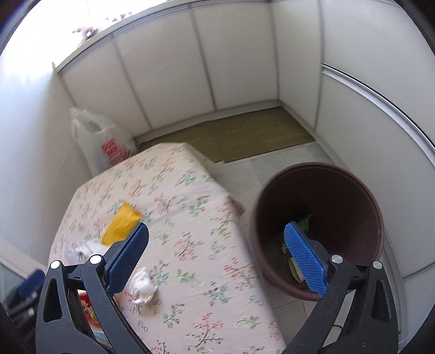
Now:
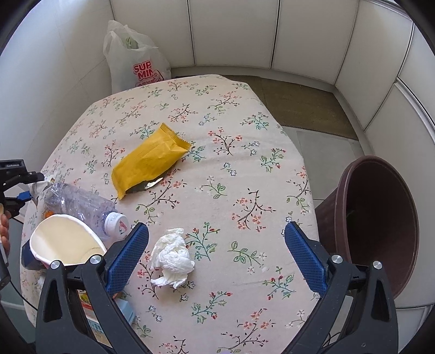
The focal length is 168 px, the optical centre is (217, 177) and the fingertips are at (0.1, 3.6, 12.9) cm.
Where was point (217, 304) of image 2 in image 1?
[177, 312]
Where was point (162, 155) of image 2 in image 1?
[127, 224]
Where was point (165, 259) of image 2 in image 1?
[136, 286]
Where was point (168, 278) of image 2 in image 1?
[141, 298]
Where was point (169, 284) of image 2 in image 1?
[143, 301]
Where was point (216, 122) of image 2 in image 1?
[158, 190]
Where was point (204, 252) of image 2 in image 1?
[162, 279]
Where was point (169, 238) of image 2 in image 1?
[139, 274]
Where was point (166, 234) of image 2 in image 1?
[137, 272]
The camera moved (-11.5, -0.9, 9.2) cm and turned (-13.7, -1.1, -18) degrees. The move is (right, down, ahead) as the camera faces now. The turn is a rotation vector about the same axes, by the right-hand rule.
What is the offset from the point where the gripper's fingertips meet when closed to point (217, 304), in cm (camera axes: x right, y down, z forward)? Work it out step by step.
In image 1: (177, 312)
Lens distortion: too large to triangulate
Depth: about 14.9 cm
Right of the camera: about 0.0 cm
Down from the camera: about 14.1 cm
Offset = (right, down, depth) - fingertips = (0.0, 14.1, 14.9) - (0.1, 3.6, 12.9) = (-0.1, 10.5, 2.0) cm
If I closed now, would that point be between the fingertips? no
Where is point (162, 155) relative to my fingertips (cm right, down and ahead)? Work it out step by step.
In image 1: (127, 224)
Lens distortion: too large to triangulate
Depth: about 22.0 cm
Right of the camera: about -7.5 cm
Down from the camera: about -3.0 cm
Offset = (right, down, depth) - fingertips = (-7.5, -3.0, 22.0) - (0.1, 3.6, 12.9) = (-7.6, -6.6, 9.1) cm
If I closed now, would that point be between the fingertips? no
